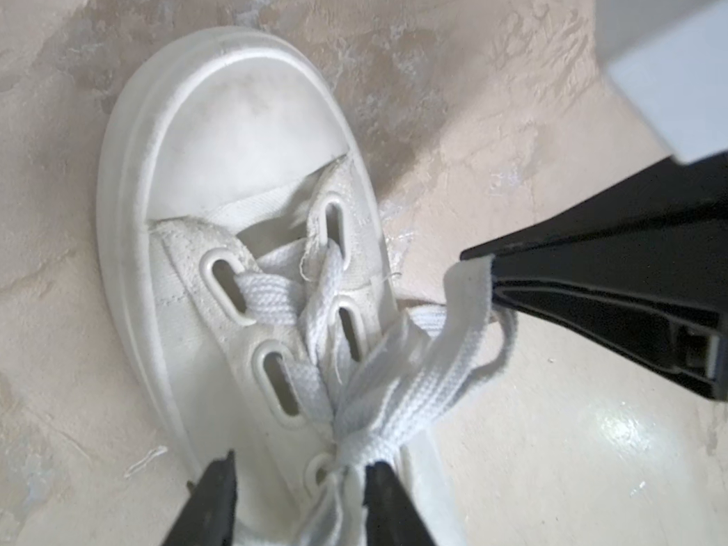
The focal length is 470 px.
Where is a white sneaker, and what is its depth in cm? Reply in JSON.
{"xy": [278, 355], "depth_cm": 13.6}
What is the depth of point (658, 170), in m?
0.13
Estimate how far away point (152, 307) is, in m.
0.14
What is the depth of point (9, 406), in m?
0.16
